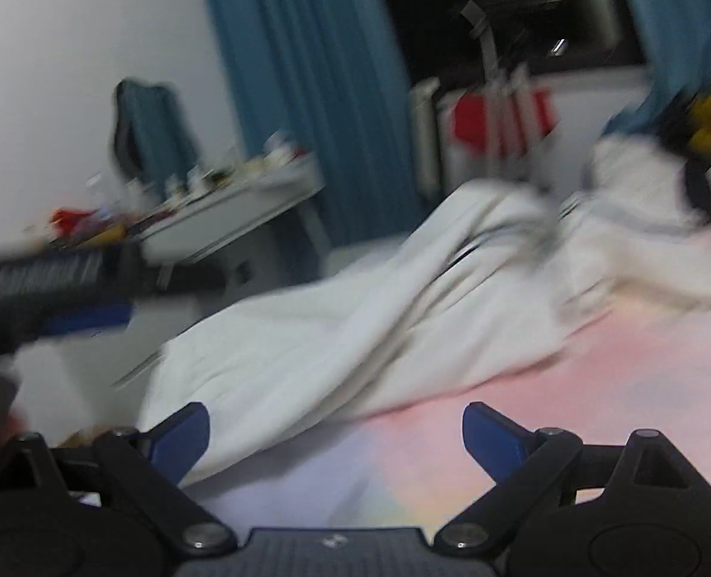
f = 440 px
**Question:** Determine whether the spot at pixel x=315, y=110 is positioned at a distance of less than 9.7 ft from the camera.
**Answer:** yes

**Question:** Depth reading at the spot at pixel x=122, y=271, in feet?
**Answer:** 0.5

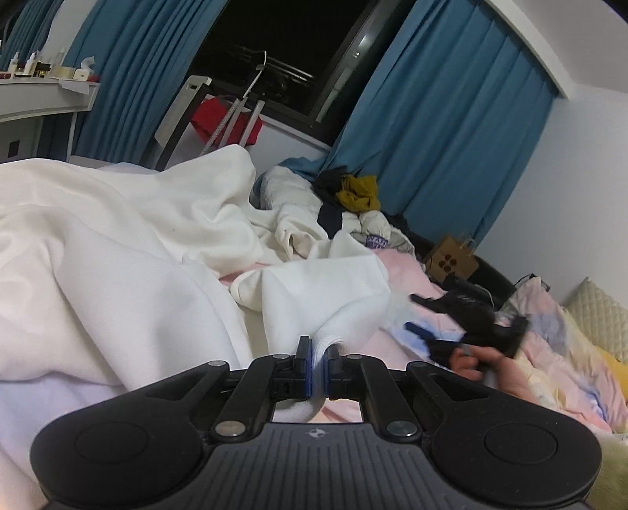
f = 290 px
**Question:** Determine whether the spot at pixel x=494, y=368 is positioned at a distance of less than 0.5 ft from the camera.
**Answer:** no

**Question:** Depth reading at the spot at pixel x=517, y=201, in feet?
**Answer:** 6.3

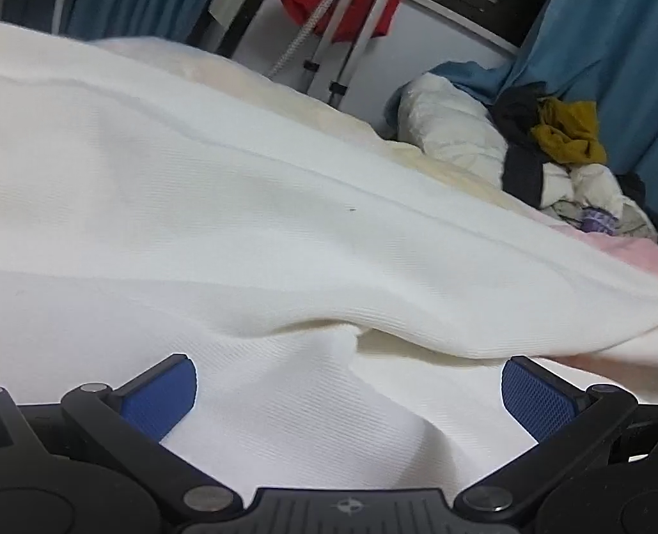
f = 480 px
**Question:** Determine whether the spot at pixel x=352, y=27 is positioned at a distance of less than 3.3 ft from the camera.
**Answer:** no

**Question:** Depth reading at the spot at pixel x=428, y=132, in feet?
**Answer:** 3.5

